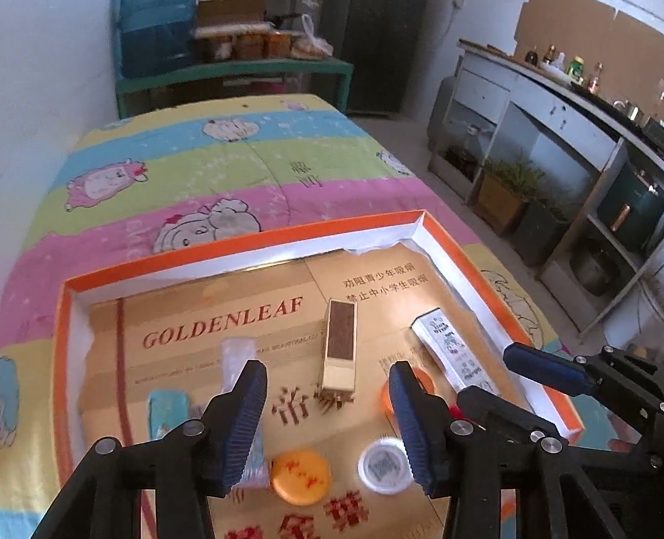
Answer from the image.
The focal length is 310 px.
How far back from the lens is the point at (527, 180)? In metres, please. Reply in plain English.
The point at (527, 180) sits 1.117m from the camera.
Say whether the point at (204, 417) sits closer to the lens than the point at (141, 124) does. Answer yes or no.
Yes
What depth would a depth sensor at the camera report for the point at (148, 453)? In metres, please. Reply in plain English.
The range from the camera to the point at (148, 453) is 0.063m.
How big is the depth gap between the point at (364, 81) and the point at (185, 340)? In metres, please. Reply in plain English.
The extra depth of the point at (364, 81) over the point at (185, 340) is 1.686m.
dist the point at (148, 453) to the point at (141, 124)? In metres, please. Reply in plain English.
The actual distance between the point at (148, 453) and the point at (141, 124) is close to 0.552m.
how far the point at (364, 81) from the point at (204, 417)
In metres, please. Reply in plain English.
The point at (364, 81) and the point at (204, 417) sit about 2.256m from each other.
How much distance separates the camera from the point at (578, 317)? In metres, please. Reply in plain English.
The distance between the lens and the point at (578, 317) is 0.929m.
